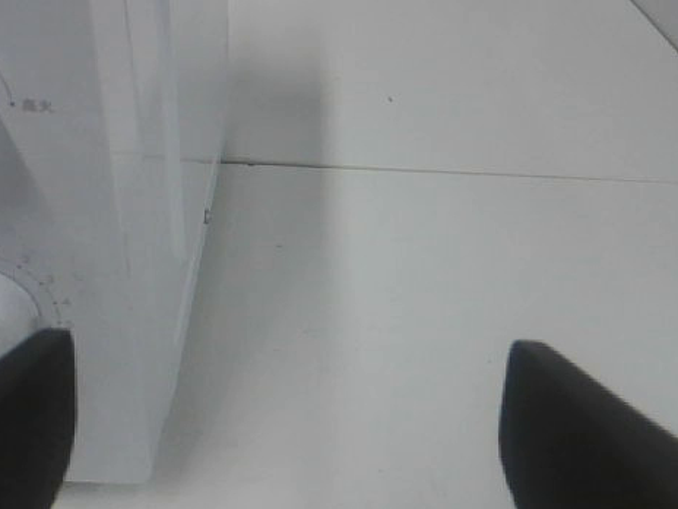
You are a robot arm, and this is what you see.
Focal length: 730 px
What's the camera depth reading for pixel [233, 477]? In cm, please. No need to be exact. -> 31 cm
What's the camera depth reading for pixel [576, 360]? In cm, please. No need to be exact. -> 38 cm
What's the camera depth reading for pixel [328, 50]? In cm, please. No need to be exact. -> 63 cm
